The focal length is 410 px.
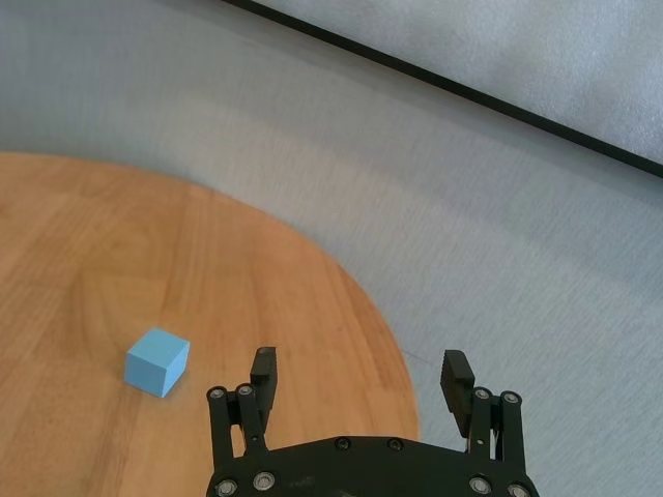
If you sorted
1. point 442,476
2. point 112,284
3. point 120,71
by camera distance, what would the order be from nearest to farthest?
1. point 442,476
2. point 112,284
3. point 120,71

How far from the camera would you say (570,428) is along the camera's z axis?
1.919 ft

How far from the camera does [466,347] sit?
58.1 centimetres

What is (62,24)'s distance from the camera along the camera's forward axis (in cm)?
56.2

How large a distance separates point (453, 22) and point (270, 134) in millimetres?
253

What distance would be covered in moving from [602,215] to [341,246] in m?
0.321

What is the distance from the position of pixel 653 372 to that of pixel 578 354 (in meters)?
0.089

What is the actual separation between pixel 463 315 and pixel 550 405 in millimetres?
186

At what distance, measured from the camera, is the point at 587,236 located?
0.483 meters

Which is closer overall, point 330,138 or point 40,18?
point 330,138

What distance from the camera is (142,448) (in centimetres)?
24.9

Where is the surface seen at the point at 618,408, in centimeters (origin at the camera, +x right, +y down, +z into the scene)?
(39.4, 21.6, 55.4)

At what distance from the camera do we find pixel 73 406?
0.842 feet

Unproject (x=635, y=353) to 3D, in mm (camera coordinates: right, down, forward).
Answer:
(391, 132, 520)

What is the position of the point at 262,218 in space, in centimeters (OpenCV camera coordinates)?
(-9.5, -4.4, 56.5)

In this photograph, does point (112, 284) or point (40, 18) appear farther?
point (40, 18)

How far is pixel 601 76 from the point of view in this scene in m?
0.411

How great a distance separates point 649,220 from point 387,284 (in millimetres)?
316

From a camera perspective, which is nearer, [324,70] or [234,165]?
[324,70]

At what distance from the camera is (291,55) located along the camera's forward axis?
0.497 meters

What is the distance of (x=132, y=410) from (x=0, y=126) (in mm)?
639

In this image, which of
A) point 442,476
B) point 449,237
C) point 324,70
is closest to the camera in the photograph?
point 442,476

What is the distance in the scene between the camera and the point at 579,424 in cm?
57.9
